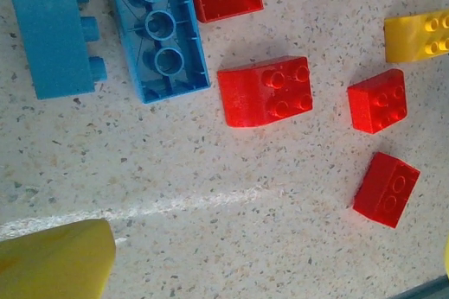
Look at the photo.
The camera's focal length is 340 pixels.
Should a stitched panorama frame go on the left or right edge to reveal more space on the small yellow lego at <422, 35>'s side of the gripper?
Right.
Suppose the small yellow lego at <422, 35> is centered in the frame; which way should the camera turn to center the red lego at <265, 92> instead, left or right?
Left.
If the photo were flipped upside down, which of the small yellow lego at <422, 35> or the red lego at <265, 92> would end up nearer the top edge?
The red lego.
